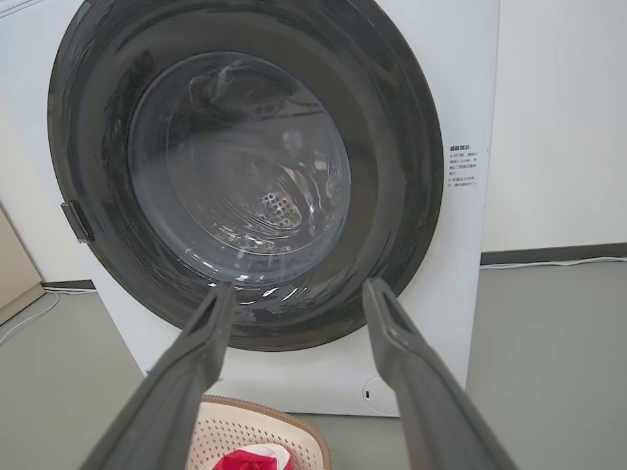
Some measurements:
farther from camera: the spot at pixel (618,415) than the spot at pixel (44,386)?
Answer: no
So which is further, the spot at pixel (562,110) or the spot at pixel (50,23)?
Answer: the spot at pixel (562,110)
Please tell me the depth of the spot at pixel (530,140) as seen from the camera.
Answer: roughly 881 millimeters
